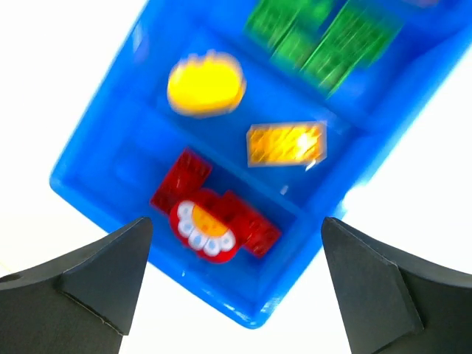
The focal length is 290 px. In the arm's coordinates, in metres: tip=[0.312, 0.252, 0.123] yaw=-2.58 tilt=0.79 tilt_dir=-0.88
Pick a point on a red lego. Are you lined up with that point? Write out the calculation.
Red lego: pixel (214, 224)
Going straight down, the gripper lands at: (255, 193)
Offset right in the image ≈ -0.029 m
Offset up in the image ≈ -0.020 m
Image right, in the arm's axes = (cos(yaw), sin(yaw)) = (cos(-2.58), sin(-2.58)) = (-0.846, -0.533)
Image up, in the arm's axes = (-sin(yaw), cos(yaw)) = (0.533, -0.846)
Move = offset right × image right + offset up × image up = -0.029 × (-0.846, -0.533) + (-0.020) × (0.533, -0.846) = (0.014, 0.032) m
Goal = tip + move = (0.312, 0.252) + (0.014, 0.032) = (0.326, 0.284) m
Distance to move = √(0.014² + 0.032²) = 0.035 m
Lined up (within 0.02 m)? 0.035 ≥ 0.02, so no
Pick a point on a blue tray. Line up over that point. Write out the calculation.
Blue tray: pixel (128, 139)
Going straight down, the gripper lands at: (255, 193)
Offset right in the image ≈ -0.121 m
Offset up in the image ≈ 0.052 m
Image right, in the arm's axes = (cos(yaw), sin(yaw)) = (cos(-2.58), sin(-2.58)) = (-0.846, -0.533)
Image up, in the arm's axes = (-sin(yaw), cos(yaw)) = (0.533, -0.846)
Move = offset right × image right + offset up × image up = -0.121 × (-0.846, -0.533) + 0.052 × (0.533, -0.846) = (0.130, 0.021) m
Goal = tip + move = (0.312, 0.252) + (0.130, 0.021) = (0.442, 0.273) m
Distance to move = √(0.130² + 0.021²) = 0.132 m
Lined up to begin with (within 0.02 m)? 0.132 ≥ 0.02, so no
